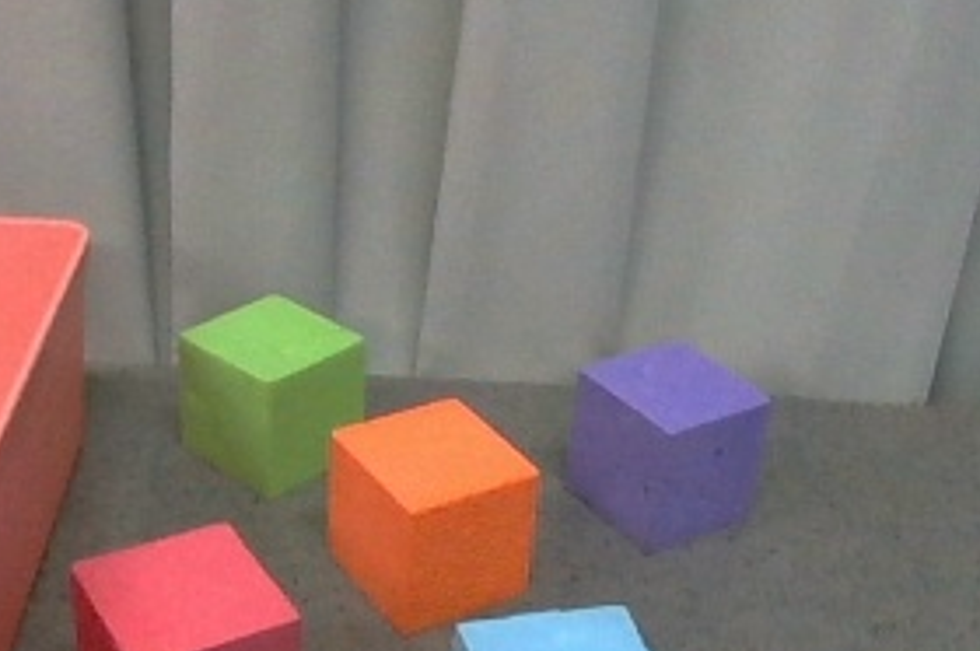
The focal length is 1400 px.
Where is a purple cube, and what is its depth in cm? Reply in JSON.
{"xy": [666, 428], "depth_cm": 57.9}
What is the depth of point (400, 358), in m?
0.74
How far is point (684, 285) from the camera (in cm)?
71.0
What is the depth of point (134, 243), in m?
0.69
